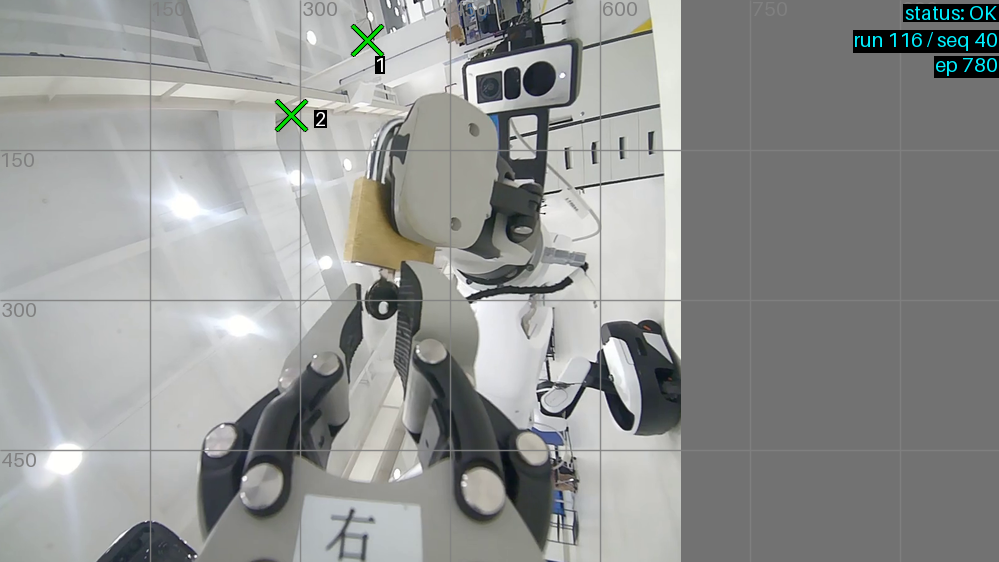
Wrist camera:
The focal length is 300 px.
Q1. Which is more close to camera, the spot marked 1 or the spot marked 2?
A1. The spot marked 2.

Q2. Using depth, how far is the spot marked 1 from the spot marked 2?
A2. 3.41 meters.

